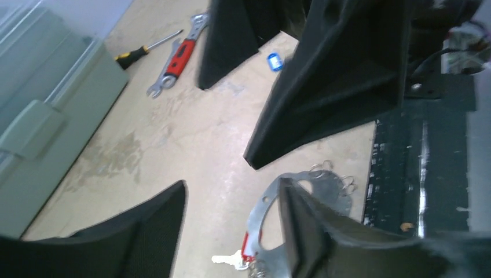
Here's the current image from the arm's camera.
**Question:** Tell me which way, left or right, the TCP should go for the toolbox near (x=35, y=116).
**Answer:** left

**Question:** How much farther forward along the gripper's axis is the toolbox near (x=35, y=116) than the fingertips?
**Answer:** approximately 0.214 m

